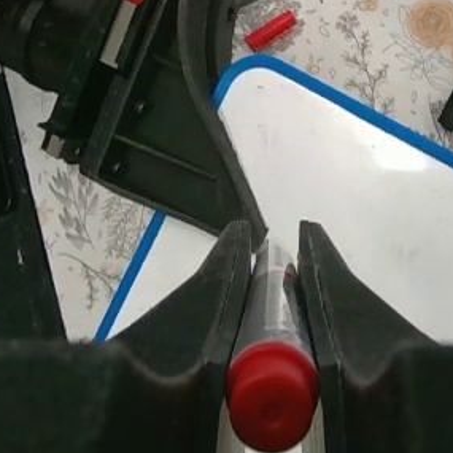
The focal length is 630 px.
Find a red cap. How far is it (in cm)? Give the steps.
Position in the image: (274, 379)
Opposite edges: (271, 342), (271, 452)
Apparent span = 452 − 342 = 110 px
True span ≈ 1.2 cm
Distance = focal length × true span ÷ apparent span = 630 × 1.2 ÷ 110 = 6.9 cm
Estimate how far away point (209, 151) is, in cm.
27.3
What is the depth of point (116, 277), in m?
0.45
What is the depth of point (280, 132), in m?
0.28
